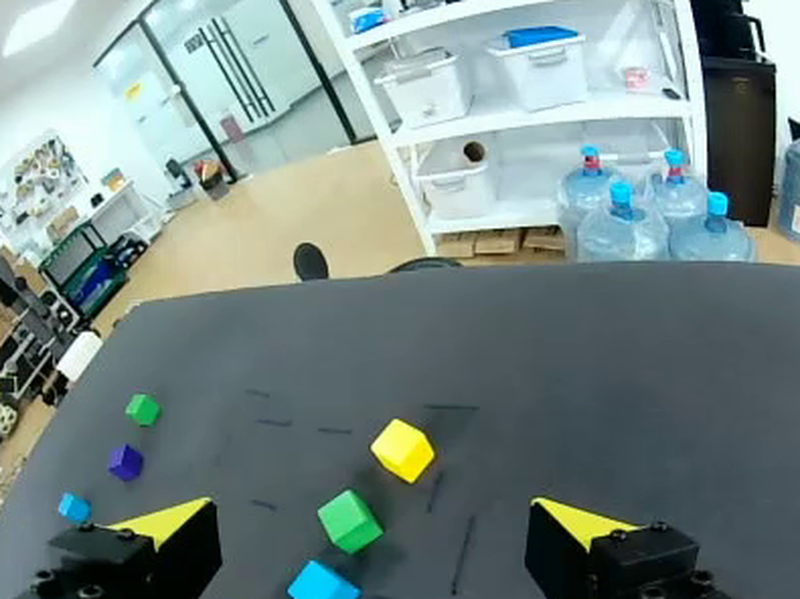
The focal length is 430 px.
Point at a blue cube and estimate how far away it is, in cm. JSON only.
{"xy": [323, 591], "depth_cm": 24.3}
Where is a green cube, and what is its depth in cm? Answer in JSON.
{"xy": [349, 523], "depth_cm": 27.4}
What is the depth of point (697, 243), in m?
0.821
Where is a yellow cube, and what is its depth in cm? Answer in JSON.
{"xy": [404, 450], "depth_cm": 29.7}
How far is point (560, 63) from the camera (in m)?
1.001
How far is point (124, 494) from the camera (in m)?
0.421
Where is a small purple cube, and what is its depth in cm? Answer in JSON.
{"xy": [124, 460], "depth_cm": 42.1}
